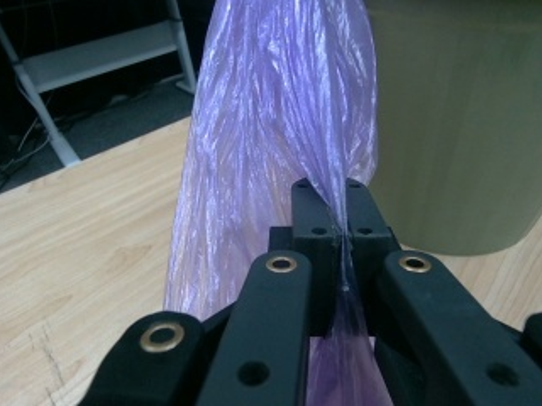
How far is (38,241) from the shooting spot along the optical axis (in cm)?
33.2

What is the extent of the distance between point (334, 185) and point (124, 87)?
7.543 ft

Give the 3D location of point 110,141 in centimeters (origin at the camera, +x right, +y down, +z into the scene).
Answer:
(-76.3, -29.6, 181.1)

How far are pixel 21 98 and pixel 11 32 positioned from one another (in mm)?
274

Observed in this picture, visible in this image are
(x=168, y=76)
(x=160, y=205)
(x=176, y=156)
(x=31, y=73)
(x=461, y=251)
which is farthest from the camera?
(x=168, y=76)

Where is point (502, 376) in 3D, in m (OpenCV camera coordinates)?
(0.032, 0.024, 0.048)

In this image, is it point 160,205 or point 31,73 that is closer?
point 160,205

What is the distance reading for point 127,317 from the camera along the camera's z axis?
263 mm

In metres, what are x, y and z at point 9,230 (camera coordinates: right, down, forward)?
(-0.236, 0.025, 0.347)

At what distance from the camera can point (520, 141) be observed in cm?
19.6

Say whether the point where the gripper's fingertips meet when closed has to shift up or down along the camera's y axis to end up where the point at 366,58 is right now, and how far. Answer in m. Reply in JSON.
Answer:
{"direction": "up", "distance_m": 0.059}

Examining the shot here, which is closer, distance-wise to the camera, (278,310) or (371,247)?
(278,310)

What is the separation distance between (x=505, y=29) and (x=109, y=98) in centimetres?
223.9

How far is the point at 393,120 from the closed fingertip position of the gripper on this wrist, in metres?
0.134

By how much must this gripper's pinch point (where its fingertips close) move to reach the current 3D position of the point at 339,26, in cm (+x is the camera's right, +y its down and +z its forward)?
(0.7, -7.1, 1.8)

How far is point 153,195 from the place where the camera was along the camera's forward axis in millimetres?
368

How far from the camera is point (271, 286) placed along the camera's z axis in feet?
0.222

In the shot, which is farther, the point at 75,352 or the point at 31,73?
the point at 31,73

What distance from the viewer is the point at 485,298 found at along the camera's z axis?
242 millimetres

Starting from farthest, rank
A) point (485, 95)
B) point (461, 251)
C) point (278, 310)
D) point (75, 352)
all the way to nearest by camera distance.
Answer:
point (461, 251)
point (75, 352)
point (485, 95)
point (278, 310)

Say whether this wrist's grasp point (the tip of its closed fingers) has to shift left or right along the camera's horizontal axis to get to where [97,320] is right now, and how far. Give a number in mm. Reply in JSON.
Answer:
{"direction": "left", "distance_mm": 138}

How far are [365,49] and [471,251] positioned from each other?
0.202 m

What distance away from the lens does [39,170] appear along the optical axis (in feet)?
5.460

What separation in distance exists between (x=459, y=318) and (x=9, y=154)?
6.023 feet

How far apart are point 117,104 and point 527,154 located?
223.6cm

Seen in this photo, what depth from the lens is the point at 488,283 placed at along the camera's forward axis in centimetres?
25.1

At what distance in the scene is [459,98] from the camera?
0.189 metres
